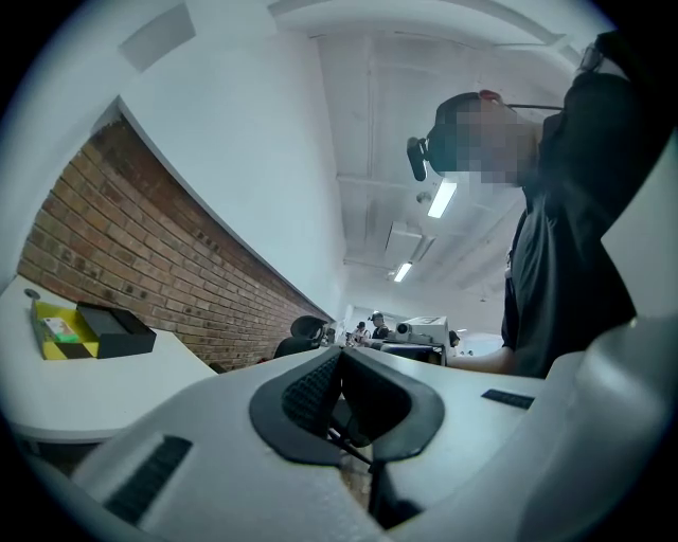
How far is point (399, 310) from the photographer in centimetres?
445.3

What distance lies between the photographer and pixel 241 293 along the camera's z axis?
45.28 inches

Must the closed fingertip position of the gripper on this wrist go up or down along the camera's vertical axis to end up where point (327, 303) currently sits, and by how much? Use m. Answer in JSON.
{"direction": "down", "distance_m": 0.699}

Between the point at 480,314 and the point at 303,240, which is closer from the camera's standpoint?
the point at 303,240

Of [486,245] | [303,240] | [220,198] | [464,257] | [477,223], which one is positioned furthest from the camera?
[464,257]

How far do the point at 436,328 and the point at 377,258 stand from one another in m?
4.133

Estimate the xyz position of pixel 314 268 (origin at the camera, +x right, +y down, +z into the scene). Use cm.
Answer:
(-36.2, 0.5, 221.1)

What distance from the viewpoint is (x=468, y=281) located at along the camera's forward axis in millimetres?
3938

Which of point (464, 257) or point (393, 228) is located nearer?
point (393, 228)

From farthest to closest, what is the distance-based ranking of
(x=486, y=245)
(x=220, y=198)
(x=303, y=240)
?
1. (x=486, y=245)
2. (x=303, y=240)
3. (x=220, y=198)

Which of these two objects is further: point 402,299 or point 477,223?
point 402,299

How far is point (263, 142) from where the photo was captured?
81.2 centimetres

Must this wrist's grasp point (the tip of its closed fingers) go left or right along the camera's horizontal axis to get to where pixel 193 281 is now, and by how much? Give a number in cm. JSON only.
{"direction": "left", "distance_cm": 86.0}

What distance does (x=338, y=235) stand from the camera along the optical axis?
3113mm

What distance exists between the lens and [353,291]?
16.322 ft

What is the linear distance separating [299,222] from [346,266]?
3200 millimetres

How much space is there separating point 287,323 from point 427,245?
2.707 meters

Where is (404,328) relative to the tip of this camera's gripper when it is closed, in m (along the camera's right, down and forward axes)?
(0.102, 0.051, 0.144)

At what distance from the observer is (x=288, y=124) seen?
0.959 metres

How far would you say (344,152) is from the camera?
190.5 cm

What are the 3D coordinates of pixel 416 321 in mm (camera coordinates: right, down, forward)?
(136, 95, 259)

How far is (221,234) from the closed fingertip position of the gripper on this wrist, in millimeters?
1119

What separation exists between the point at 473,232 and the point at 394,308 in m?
2.904

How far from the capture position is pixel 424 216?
2.586m

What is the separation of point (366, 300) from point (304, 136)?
434.1 centimetres

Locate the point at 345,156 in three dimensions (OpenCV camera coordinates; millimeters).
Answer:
(81, -1551, 1949)

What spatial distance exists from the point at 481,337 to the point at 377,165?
18.410ft
